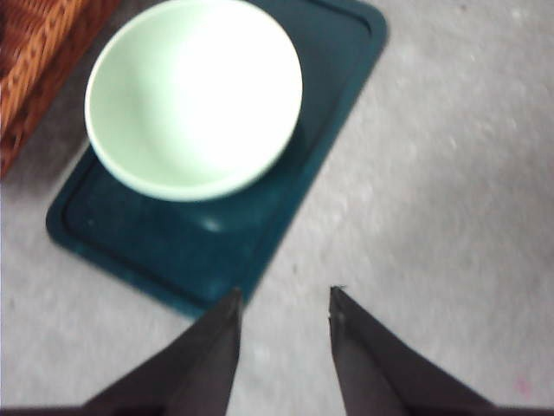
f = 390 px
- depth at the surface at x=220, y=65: 288 mm.
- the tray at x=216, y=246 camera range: 274 mm.
